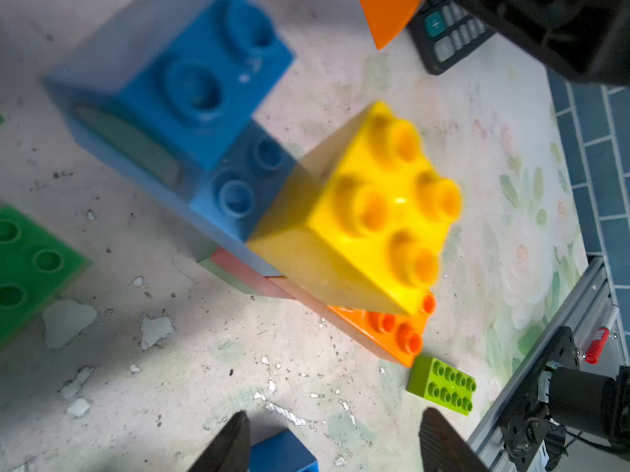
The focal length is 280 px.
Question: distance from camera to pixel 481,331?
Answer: 287 millimetres

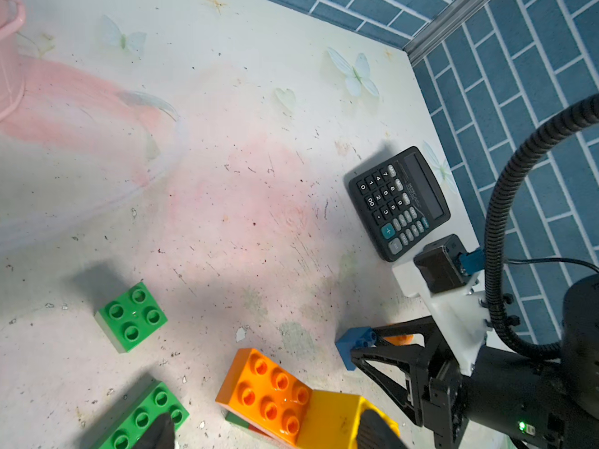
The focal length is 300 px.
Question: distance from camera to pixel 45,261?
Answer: 195 millimetres

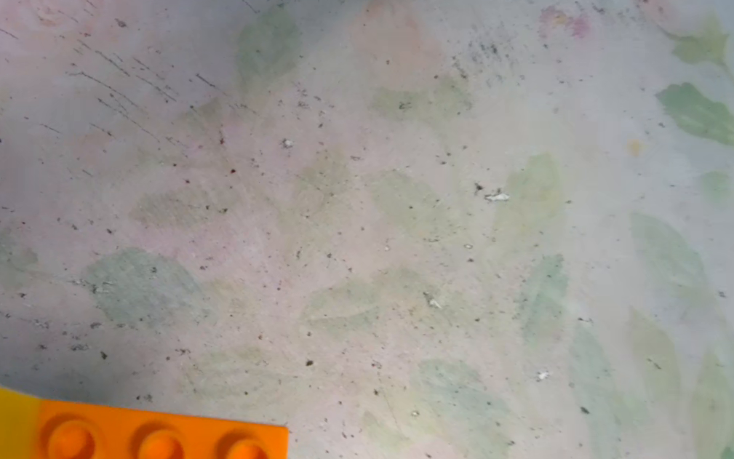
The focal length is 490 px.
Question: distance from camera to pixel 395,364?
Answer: 200 millimetres

